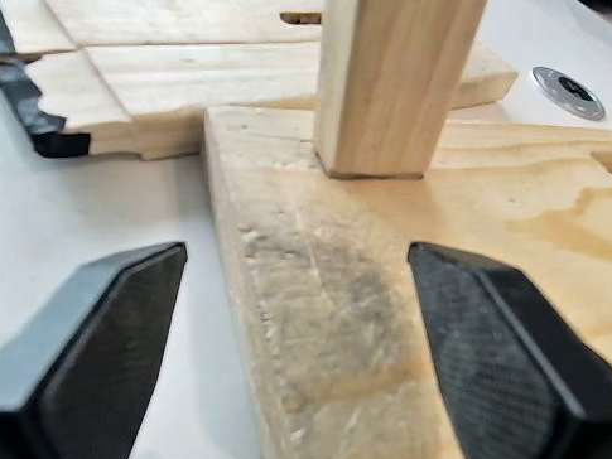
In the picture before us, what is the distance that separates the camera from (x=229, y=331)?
0.108 m

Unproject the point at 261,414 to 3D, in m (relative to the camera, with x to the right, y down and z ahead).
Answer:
(-0.010, 0.043, 0.087)

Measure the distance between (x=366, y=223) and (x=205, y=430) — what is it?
0.227 ft

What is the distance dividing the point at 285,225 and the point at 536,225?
9.4cm

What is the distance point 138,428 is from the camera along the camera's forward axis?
0.070 meters

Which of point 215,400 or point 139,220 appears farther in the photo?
point 139,220

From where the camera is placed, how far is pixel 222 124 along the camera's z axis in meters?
0.123

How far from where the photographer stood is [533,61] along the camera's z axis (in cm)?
31.3

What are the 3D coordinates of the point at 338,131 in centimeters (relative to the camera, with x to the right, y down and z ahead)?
(1.0, -2.9, 11.5)

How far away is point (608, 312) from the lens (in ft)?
0.396

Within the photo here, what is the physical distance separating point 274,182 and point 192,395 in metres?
0.062

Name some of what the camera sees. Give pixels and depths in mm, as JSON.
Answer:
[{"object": "board", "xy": [381, 285], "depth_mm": 98}]

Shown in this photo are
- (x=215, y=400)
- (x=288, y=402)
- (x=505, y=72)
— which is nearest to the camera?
(x=288, y=402)

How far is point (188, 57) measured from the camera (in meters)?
0.140

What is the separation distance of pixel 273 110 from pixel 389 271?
7.0cm

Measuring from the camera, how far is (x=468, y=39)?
0.345 feet

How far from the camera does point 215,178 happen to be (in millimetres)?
121

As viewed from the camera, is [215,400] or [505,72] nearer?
[215,400]
